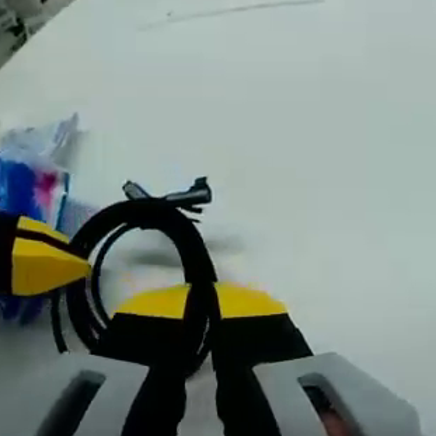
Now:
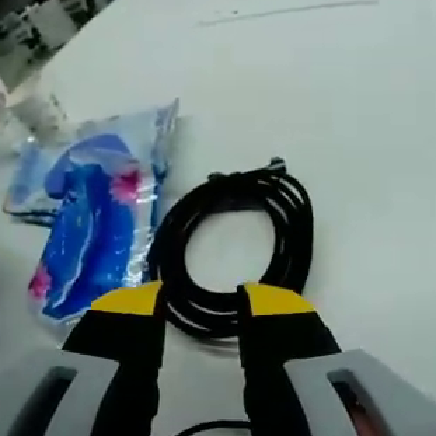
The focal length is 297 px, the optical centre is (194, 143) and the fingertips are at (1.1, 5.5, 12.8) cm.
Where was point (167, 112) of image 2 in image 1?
[63, 128]
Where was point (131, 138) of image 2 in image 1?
[37, 151]
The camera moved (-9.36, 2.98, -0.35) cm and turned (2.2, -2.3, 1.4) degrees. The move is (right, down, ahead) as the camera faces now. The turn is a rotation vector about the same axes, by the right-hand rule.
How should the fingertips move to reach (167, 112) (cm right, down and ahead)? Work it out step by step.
Match in image 1: (63, 128)
Lens distortion: too large to triangulate
Depth ≈ 29.3 cm
Right of the camera = (x − centre x) × depth ÷ focal length = (167 − 194) × 29.3 ÷ 297 = -2.7 cm
Down from the camera = (y − centre y) × depth ÷ focal length = (112 − 143) × 29.3 ÷ 297 = -3.1 cm
Offset = (right, down, depth) − fingertips = (-2.7, -3.1, 29.3) − (1.1, 5.5, 12.8) = (-3.8, -8.6, 16.5) cm
Between the fingers? no
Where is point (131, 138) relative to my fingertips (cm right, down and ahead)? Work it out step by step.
Match in image 1: (37, 151)
Lens distortion: too large to triangulate
Depth ≈ 29.7 cm
Right of the camera ≈ -6.5 cm
Down from the camera ≈ -0.5 cm
Offset = (right, down, depth) − fingertips = (-6.5, -0.5, 29.7) − (1.1, 5.5, 12.8) = (-7.6, -6.0, 16.9) cm
Between the fingers? no
